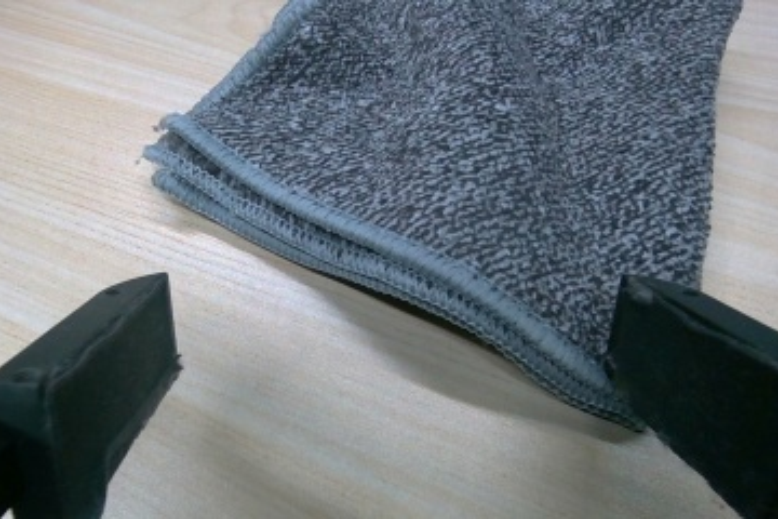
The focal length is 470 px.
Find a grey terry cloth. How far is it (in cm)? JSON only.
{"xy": [454, 145], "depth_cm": 11.3}
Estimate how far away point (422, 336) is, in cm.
11.6
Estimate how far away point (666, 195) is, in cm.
10.0
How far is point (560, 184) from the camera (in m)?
0.102
